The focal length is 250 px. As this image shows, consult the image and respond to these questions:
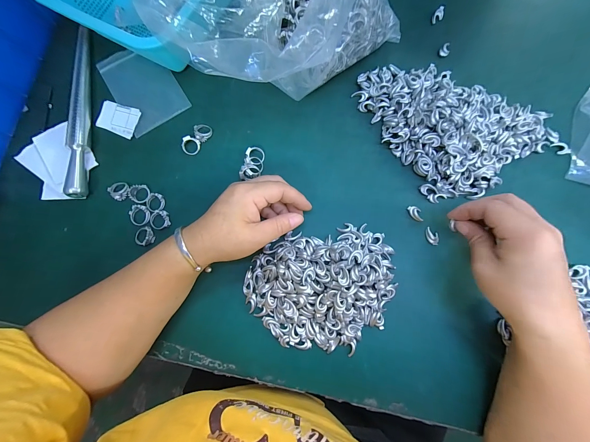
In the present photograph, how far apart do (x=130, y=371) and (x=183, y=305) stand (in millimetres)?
74

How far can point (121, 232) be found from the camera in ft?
0.977

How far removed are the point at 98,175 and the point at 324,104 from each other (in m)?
0.296

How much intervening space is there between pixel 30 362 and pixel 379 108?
1.333 feet

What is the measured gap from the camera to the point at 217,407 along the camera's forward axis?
0.215 metres

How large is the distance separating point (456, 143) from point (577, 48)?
0.759 ft

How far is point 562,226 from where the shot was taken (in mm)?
285

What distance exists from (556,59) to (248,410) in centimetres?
53.5

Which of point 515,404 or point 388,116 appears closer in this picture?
point 515,404

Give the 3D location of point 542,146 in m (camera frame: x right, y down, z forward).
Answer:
(0.291, -0.087, 0.300)

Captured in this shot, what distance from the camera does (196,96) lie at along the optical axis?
1.069ft

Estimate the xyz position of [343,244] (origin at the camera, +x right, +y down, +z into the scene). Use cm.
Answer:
(5.2, 2.5, 27.3)

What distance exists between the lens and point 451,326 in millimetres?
272

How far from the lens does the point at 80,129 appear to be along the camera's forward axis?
12.08 inches

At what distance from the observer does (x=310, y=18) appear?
0.901 feet

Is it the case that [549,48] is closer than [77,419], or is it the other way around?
[77,419]

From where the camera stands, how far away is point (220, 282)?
284mm

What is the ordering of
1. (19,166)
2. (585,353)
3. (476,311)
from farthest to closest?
(19,166), (476,311), (585,353)

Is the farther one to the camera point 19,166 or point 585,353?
point 19,166

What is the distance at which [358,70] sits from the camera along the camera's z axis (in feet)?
1.054

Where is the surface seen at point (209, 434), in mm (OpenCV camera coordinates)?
(-64, 160, 191)

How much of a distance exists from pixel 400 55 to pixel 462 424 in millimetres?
424

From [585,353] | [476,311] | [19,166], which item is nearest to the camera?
[585,353]
